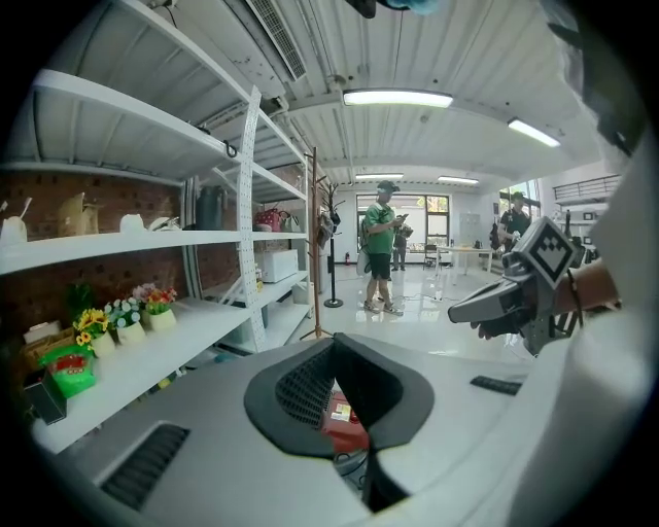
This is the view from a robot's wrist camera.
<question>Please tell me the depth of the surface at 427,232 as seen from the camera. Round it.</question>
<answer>Estimated at 466 cm.</answer>
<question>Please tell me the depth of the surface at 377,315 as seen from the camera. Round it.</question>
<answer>Estimated at 188 cm.</answer>
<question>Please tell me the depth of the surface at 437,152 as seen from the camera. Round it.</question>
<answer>Estimated at 260 cm.</answer>
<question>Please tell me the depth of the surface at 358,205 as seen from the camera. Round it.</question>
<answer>Estimated at 471 cm.</answer>
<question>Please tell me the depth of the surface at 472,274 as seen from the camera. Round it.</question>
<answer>Estimated at 351 cm.</answer>
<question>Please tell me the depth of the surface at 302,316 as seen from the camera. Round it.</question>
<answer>Estimated at 158 cm.</answer>
